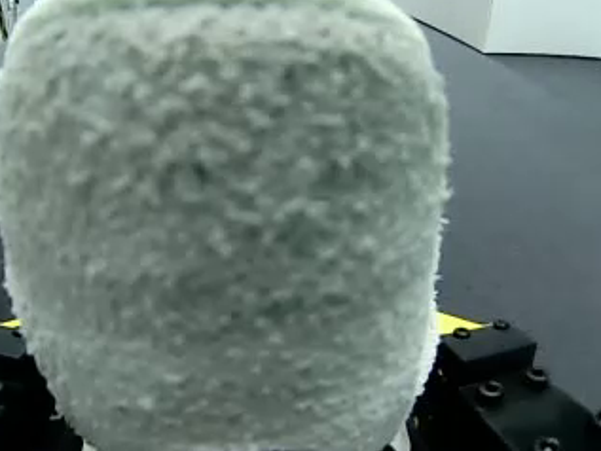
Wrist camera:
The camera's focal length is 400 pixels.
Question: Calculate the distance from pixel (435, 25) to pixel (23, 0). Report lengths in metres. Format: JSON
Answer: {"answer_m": 1.953}

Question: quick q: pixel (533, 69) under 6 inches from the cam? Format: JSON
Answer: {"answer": false}

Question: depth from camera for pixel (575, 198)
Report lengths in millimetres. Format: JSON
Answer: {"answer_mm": 204}

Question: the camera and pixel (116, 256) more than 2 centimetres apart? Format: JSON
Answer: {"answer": true}

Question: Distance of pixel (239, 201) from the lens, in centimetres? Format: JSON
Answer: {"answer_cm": 4.2}

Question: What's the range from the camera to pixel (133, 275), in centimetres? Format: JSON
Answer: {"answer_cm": 4.3}

